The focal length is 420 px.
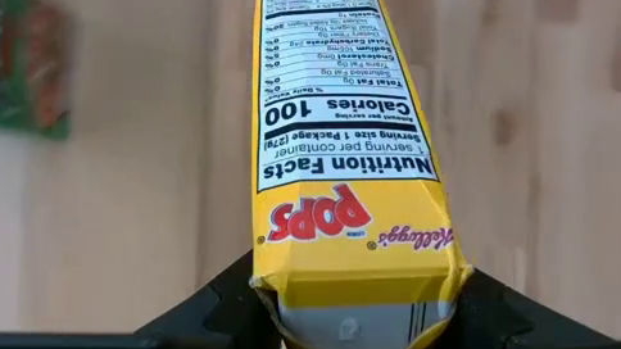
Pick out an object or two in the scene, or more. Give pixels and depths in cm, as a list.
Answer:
- narrow nutrition panel [340, 126]: 8.2 cm

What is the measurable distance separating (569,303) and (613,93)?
20.1 cm

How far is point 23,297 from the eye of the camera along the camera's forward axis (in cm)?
23.6

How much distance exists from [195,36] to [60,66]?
7.5cm

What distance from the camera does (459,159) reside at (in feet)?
1.268

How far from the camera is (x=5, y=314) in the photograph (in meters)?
0.236

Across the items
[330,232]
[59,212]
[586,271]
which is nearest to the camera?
[330,232]

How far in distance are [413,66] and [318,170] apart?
34.5 cm

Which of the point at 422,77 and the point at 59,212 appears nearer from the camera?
the point at 59,212

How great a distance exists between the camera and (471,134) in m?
0.388

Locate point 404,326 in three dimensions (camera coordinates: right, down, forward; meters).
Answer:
(0.015, 0.025, 0.068)

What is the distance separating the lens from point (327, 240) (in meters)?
0.065

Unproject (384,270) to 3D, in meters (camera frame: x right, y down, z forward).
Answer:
(0.011, 0.015, 0.063)

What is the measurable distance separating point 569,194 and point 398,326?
15.30 inches

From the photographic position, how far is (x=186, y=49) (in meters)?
0.244

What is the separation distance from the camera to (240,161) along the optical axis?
0.389 meters

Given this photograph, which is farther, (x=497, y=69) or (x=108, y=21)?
(x=497, y=69)

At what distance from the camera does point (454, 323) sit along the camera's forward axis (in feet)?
0.240
